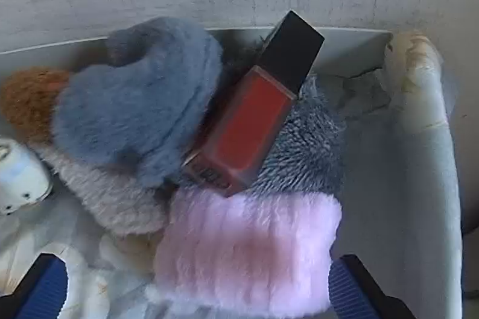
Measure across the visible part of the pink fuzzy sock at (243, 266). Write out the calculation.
Physical size ≈ 4.9 cm
Edge pixels: (238, 312), (252, 195)
Apparent size = √((252 - 238)² + (312 - 195)²) = 118 px
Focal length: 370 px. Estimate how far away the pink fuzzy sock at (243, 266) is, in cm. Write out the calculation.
Distance = focal length × physical size / apparent size = 370 × 4.9 / 118 = 15.4 cm
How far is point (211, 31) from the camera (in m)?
0.178
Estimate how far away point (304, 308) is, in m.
0.138
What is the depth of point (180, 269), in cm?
15.2
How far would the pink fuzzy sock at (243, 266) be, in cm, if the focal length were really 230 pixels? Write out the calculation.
Distance = focal length × physical size / apparent size = 230 × 4.9 / 118 = 9.6 cm
